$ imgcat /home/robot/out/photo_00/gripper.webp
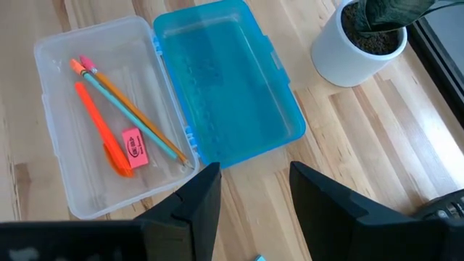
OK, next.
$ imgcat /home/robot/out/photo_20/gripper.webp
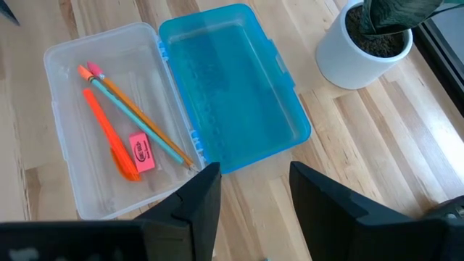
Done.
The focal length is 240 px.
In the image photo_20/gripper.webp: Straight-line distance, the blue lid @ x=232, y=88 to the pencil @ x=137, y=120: 0.129 m.
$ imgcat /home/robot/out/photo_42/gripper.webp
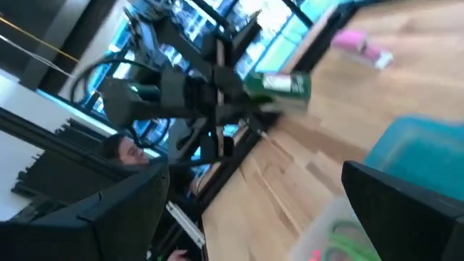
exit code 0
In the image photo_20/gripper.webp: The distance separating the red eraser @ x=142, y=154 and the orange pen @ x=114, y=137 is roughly 0.039 m.
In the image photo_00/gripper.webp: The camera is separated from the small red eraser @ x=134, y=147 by 0.275 m.
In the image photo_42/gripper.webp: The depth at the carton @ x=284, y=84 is 0.289 m.
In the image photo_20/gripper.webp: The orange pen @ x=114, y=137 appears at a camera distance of 0.280 m.
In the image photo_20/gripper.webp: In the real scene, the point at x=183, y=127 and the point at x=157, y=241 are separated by 0.259 m, point to point.
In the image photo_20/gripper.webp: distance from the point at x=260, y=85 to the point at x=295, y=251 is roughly 0.215 m
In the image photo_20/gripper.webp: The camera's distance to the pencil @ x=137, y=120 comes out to 0.288 m.
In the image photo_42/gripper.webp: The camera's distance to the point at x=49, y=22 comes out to 2.647 m.
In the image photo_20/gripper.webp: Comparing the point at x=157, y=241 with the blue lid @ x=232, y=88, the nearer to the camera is the point at x=157, y=241.
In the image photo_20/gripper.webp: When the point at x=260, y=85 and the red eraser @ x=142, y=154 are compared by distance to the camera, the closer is the red eraser @ x=142, y=154.
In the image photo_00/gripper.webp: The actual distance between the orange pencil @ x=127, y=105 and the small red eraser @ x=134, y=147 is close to 0.055 m.
